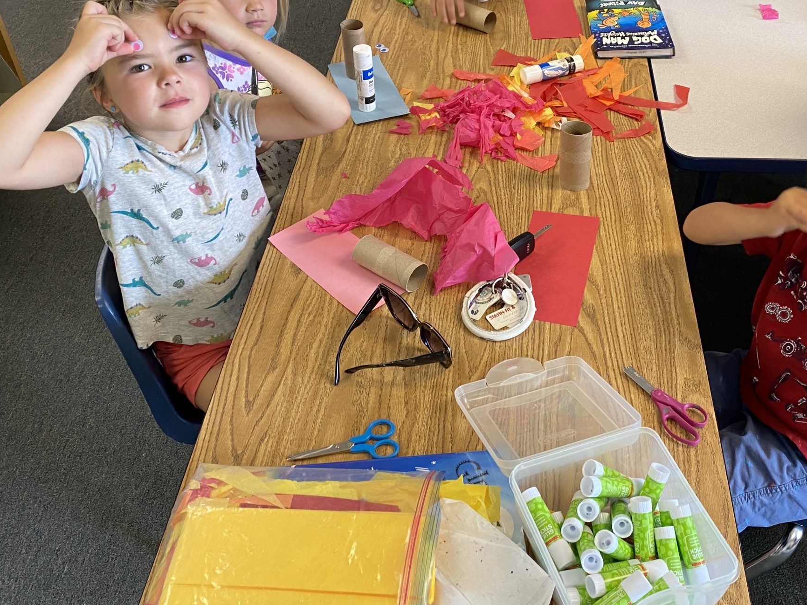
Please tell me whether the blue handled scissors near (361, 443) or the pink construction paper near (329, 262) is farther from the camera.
The pink construction paper
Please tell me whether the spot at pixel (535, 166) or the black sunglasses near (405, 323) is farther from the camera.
The spot at pixel (535, 166)
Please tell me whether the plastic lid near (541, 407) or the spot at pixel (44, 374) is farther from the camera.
The spot at pixel (44, 374)
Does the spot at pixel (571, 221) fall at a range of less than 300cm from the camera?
Yes
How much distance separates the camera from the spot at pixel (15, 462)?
Around 66.8in
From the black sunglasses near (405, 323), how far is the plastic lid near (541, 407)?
Around 7.0in
